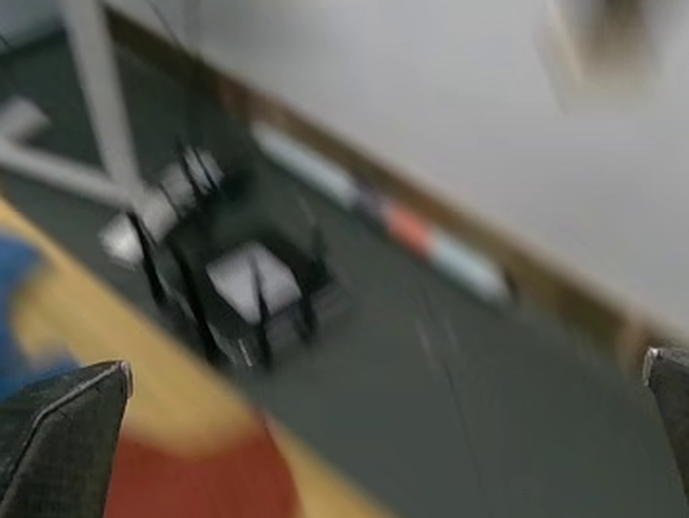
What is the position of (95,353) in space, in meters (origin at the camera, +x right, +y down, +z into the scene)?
(-0.121, 0.046, 0.361)

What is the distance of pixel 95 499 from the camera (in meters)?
0.089

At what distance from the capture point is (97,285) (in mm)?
396

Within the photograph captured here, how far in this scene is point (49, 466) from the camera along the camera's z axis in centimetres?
7.4

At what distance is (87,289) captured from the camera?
0.393 meters

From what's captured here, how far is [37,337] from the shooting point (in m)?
0.364

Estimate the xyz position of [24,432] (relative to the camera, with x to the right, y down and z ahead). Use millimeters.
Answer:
(-32, 17, 73)

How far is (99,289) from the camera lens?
39.4 centimetres

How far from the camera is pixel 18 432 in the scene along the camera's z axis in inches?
2.88

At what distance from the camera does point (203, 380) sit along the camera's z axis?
0.355 meters

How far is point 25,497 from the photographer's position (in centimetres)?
6.8
